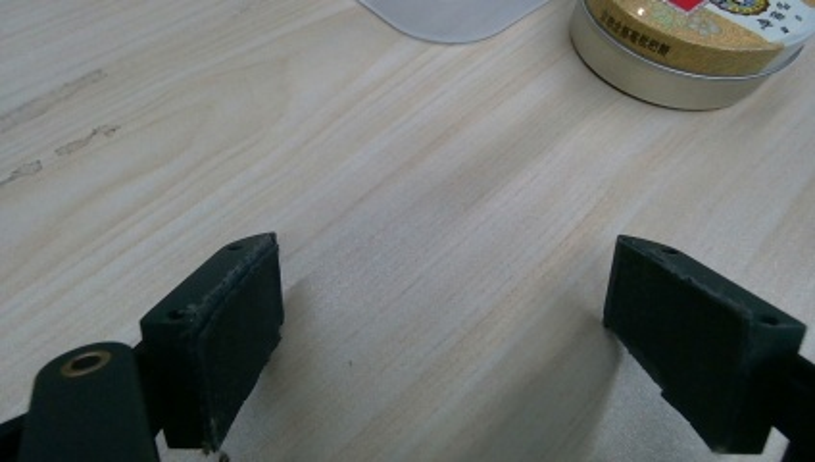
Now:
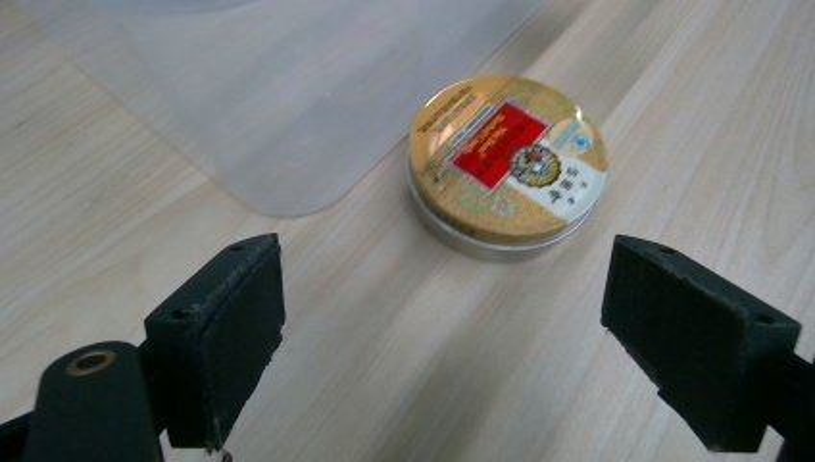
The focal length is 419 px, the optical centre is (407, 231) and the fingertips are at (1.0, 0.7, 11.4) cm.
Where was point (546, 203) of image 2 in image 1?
[755, 28]
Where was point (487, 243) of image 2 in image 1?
[676, 69]
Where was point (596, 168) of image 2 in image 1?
[808, 5]
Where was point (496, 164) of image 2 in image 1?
out of view
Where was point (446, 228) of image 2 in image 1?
[629, 50]
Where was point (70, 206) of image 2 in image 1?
[219, 11]
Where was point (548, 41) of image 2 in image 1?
out of view
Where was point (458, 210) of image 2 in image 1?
[652, 24]
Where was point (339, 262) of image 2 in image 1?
[494, 89]
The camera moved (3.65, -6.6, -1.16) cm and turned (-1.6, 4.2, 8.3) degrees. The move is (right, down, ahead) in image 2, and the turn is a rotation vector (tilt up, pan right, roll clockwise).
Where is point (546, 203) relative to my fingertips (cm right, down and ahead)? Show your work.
Match in image 1: (755, 28)
Lens distortion: small
With the camera's turn undone = (755, 28) rotated by (1.6, -4.2, -8.3) degrees = (679, -20)
Disparity in y = -20 - 203 = -223 px
Pixels from centre = -20 - 231 = -251 px
Depth = (focal length * move down - pixels from centre * move ahead) / disparity = (419 * (-6.6) - (-251) * (-1.16)) / (-223) = (-2765.4 - 291.16) / (-223) = -3056.56 / (-223) = 13.7 cm
Right of the camera = (x - centre x) * depth / focal length = (546 - 407) * 13.7 / 419 = 4.5 cm
Down from the camera = (y - centre y) * depth / focal length = (203 - 231) * 13.7 / 419 = -0.9 cm
From the fingertips = (right, down, depth) - fingertips = (4.5, -0.9, 13.7) - (1.0, 0.7, 11.4) = (3.5, -1.6, 2.3) cm
Between the fingers? no
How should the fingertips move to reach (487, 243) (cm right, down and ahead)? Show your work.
Match in image 1: (676, 69)
Lens distortion: small
With the camera's turn undone = (676, 69) rotated by (1.6, -4.2, -8.3) degrees = (612, 28)
Disparity in y = 28 - 243 = -215 px
Pixels from centre = 28 - 231 = -203 px
Depth = (focal length * move down - pixels from centre * move ahead) / disparity = (419 * (-6.6) - (-203) * (-1.16)) / (-215) = (-2765.4 - 235.48) / (-215) = -3000.88 / (-215) = 14.0 cm
Right of the camera = (x - centre x) * depth / focal length = (487 - 407) * 14.0 / 419 = 2.7 cm
Down from the camera = (y - centre y) * depth / focal length = (243 - 231) * 14.0 / 419 = 0.4 cm
From the fingertips = (right, down, depth) - fingertips = (2.7, 0.4, 14.0) - (1.0, 0.7, 11.4) = (1.7, -0.3, 2.6) cm
Between the fingers? no
